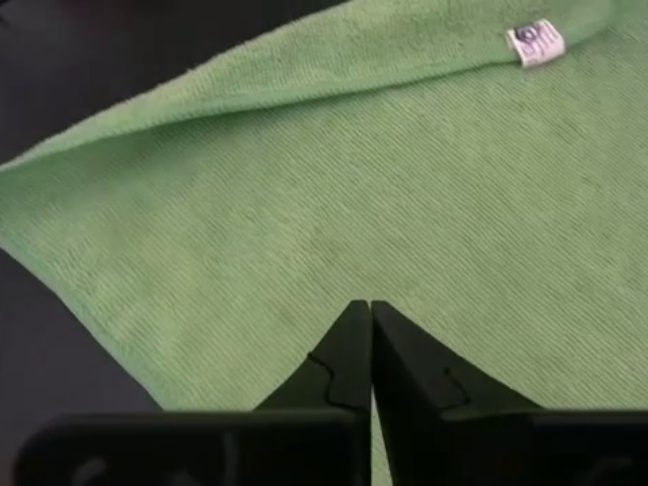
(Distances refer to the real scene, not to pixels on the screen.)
how far is it the point at 428,114 to the point at 610,285
Answer: ~107 millimetres
How far is the point at 342,72 from me, looking through this camera?
Answer: ~199 millimetres
Camera-to-point at 610,285 range?
Answer: ~180 millimetres
